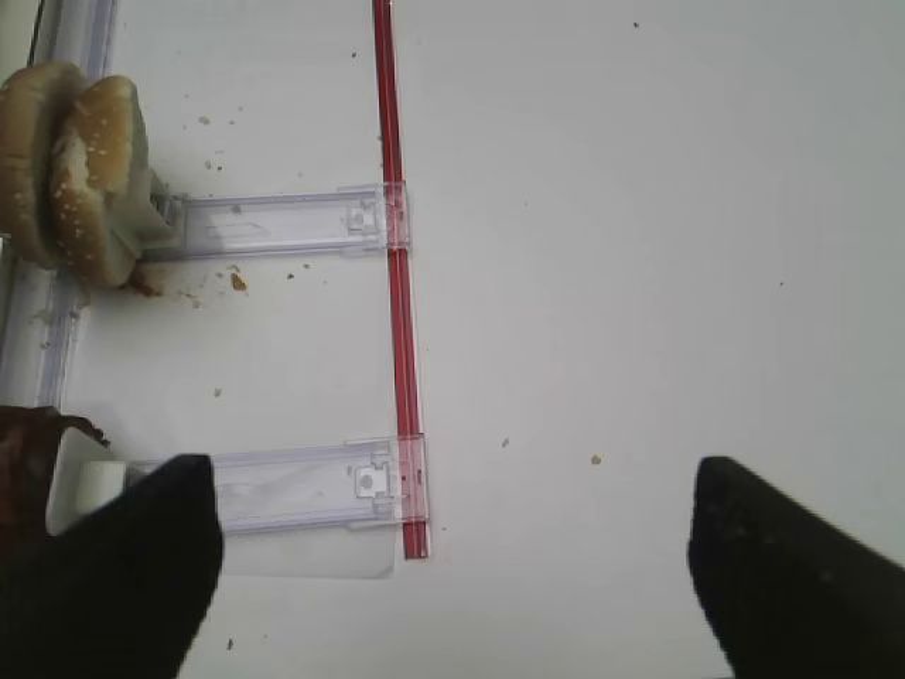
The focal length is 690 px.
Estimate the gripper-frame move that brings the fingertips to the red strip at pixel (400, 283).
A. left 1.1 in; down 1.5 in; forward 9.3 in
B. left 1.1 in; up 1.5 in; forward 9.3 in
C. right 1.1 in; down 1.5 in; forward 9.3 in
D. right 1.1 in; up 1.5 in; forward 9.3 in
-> A
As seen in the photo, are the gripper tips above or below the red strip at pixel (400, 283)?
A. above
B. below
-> B
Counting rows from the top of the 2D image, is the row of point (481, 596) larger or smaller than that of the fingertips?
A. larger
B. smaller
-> A
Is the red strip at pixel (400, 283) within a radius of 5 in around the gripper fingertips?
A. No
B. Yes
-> A
